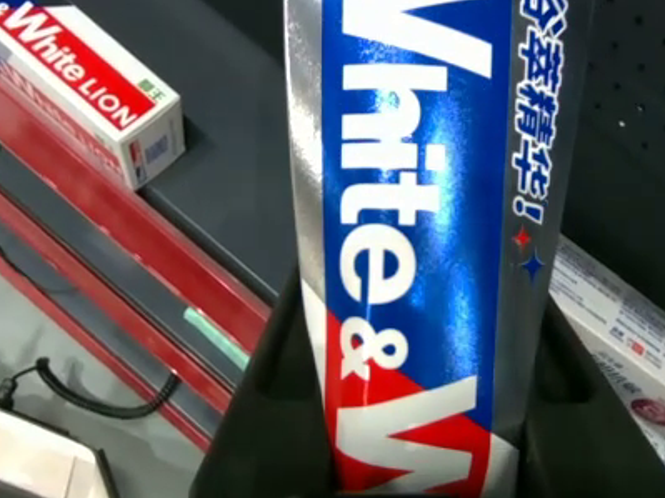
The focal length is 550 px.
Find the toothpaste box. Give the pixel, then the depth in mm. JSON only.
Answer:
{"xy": [45, 77], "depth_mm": 285}

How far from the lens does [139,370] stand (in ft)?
3.409

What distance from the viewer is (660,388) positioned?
0.944 ft

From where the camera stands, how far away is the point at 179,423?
1.014m

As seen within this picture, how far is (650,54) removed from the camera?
1.248ft

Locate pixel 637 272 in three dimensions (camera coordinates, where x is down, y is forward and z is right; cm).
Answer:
(1.7, 39.6, 22.5)

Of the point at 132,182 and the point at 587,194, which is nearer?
the point at 132,182

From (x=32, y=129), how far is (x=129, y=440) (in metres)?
0.830

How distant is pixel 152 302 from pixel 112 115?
0.468 m

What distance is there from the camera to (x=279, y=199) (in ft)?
1.111

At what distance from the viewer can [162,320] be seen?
0.723 meters

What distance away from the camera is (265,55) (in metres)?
0.388

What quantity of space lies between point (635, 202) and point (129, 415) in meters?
0.933

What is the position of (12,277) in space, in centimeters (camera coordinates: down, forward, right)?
(5.4, 107.4, -60.4)

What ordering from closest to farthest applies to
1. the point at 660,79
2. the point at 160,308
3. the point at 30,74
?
the point at 30,74
the point at 660,79
the point at 160,308

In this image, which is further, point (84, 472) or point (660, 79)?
point (84, 472)

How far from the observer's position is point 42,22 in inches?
11.80

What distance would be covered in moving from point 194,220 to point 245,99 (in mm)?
96
